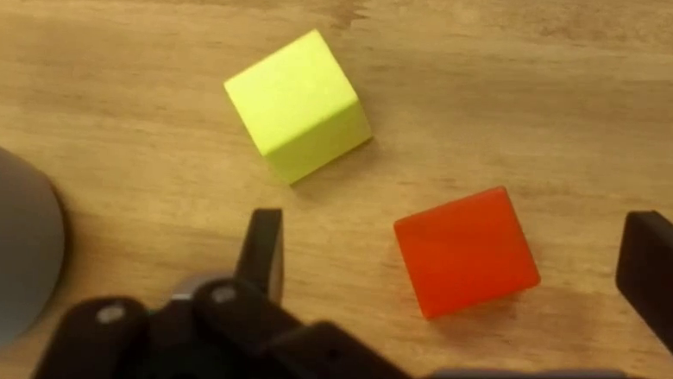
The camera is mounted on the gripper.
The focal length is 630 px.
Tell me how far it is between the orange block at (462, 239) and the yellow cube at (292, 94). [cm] approx 6.6 cm
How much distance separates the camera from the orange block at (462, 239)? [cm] Looks like 17.2 cm.
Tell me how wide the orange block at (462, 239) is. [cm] 3.2 cm or so.
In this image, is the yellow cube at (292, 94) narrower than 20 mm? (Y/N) N
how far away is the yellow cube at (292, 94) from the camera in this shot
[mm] The depth is 193 mm.
